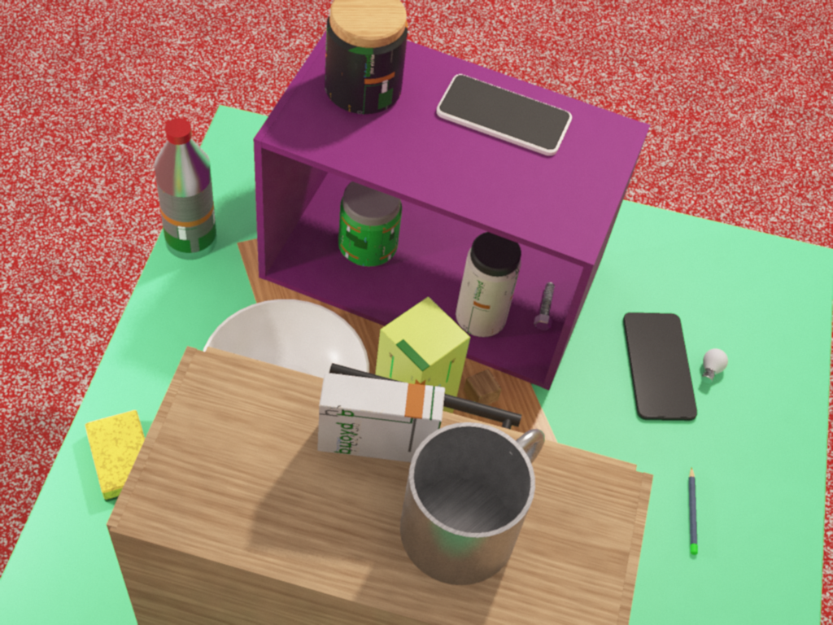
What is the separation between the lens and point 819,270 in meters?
1.59

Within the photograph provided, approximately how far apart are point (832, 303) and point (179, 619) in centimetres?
98.3

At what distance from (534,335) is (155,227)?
1.16 m

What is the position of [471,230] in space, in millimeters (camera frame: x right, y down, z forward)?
(73, -108, 1568)

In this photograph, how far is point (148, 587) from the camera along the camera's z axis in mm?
946

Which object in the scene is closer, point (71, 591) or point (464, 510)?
point (464, 510)

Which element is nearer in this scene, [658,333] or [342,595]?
[342,595]

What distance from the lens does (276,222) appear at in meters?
1.46

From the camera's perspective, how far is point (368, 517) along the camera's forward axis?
2.923 ft

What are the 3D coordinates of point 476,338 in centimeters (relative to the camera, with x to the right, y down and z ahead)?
(7.4, 3.2, 147.3)

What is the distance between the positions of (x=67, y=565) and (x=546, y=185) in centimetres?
66.1

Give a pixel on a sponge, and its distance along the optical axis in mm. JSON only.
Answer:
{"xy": [115, 449], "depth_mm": 1329}

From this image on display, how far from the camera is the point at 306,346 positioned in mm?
1441

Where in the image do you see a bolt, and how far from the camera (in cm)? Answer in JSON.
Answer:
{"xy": [544, 316], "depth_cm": 147.7}

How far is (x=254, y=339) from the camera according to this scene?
1.43m

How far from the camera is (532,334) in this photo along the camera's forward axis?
1484 mm

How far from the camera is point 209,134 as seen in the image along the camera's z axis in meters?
1.64

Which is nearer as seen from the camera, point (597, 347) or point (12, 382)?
point (597, 347)

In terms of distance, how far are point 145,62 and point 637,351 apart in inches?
62.65
